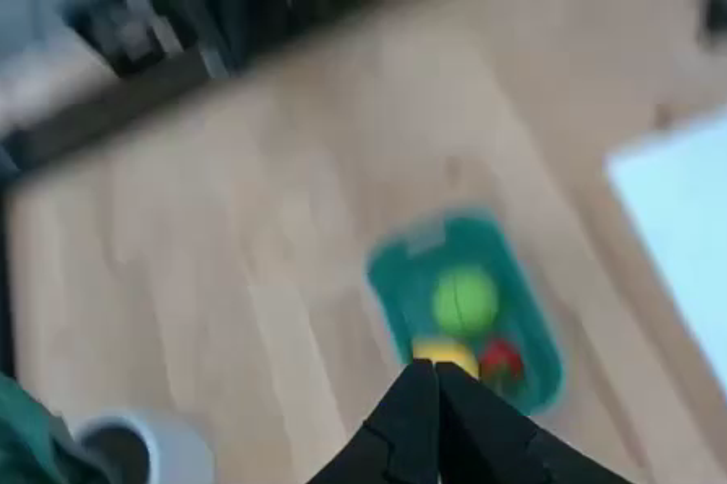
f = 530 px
Operator: More than 10 centimetres wide: is that true of the lime green ball? (Y/N)
Robot: N.
Operator: How far back from the lens is the lime green ball?
Robot: 40.0 centimetres.
